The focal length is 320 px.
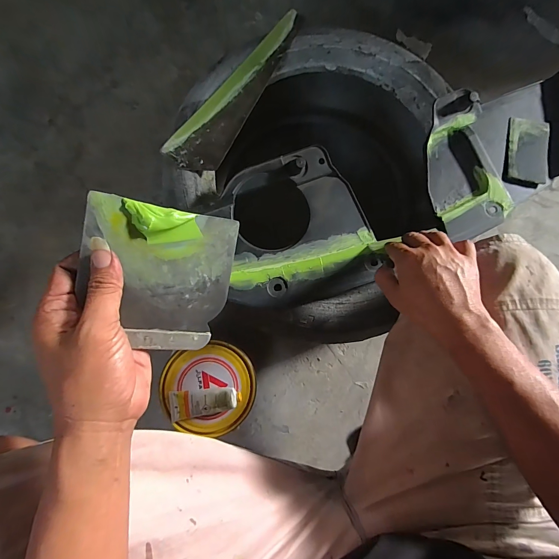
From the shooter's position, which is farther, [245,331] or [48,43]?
[48,43]

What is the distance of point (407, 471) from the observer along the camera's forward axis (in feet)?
1.22

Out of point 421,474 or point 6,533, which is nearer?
point 6,533

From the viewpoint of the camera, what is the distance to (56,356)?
0.699 feet

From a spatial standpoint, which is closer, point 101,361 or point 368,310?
point 101,361

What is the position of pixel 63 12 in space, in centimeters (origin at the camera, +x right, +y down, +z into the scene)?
(-52.4, -65.1, 76.4)

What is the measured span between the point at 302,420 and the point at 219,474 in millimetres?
344

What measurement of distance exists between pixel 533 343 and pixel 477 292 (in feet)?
0.32

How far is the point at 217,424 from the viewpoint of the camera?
0.50 metres

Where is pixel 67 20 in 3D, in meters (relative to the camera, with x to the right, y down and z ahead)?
(-0.514, -0.629, 0.763)

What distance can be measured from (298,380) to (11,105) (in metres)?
0.86

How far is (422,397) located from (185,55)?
2.725 ft

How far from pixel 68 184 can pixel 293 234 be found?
529 mm

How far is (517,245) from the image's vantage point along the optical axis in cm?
41.1

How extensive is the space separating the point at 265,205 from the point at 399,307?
25.1 cm

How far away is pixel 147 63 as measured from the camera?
2.303 feet

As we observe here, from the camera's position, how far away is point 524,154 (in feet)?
1.77

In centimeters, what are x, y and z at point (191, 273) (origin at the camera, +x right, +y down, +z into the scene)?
(-7.6, -0.5, 27.9)

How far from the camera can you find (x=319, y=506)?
374 mm

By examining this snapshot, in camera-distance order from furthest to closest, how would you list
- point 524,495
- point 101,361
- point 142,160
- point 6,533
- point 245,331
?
point 142,160 > point 245,331 > point 524,495 > point 6,533 > point 101,361

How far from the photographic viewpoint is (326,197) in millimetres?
512

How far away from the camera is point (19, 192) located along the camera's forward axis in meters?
0.66

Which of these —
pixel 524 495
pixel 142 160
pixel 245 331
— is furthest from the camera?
pixel 142 160
